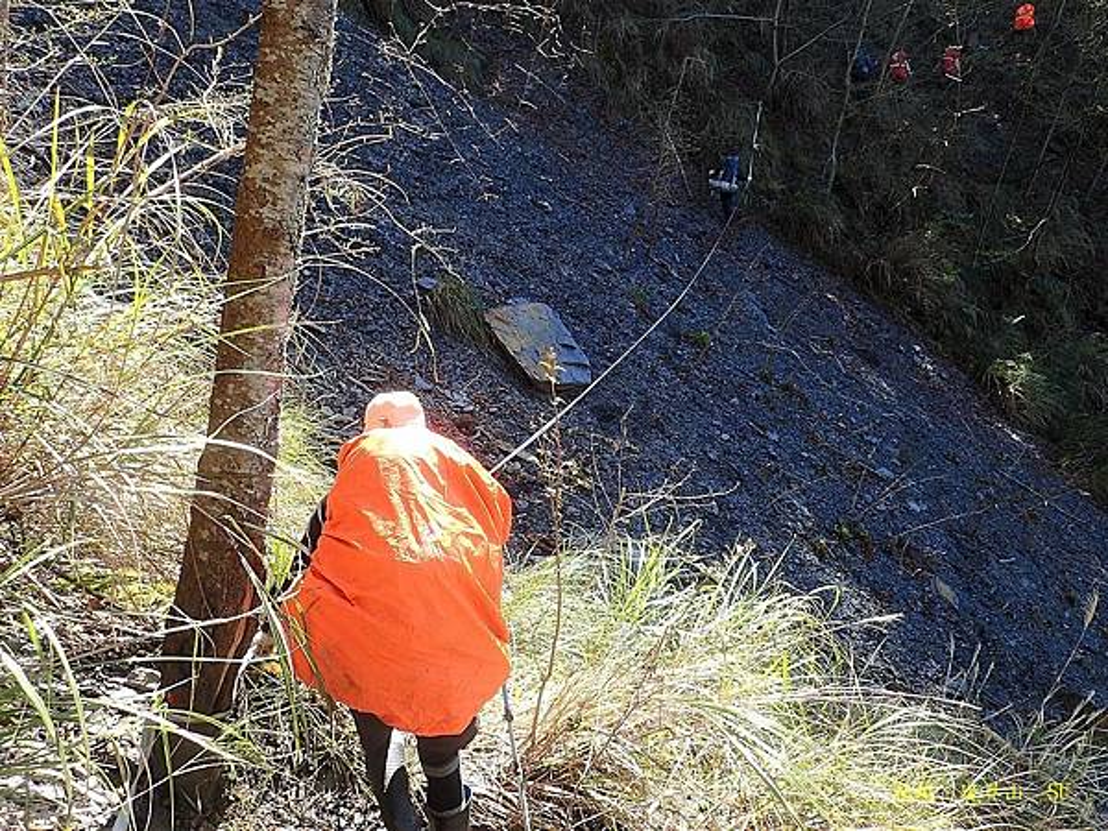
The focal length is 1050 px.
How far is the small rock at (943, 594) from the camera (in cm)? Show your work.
Edges: (932, 581), (958, 603)
True span: about 17.7 cm
Span in the image = sqrt((958 - 932)^2 + (603 - 581)^2) = 34 px
Depth = focal length * true span / span in the image = 1050 * 17.7 / 34 = 546.6 cm
